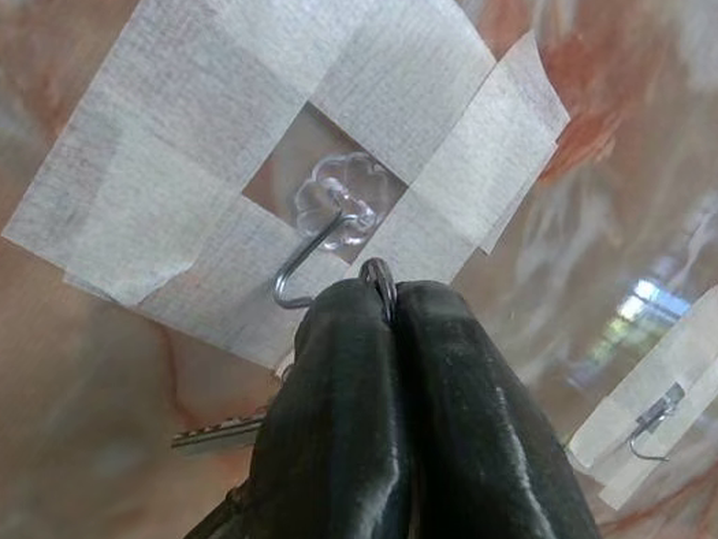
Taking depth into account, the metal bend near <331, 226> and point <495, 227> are 5 centimetres apart.
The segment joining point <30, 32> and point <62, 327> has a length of 5 centimetres.
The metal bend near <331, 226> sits 12 centimetres from the camera.
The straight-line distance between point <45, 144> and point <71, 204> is 1 centimetre.
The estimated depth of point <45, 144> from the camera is 9 centimetres.
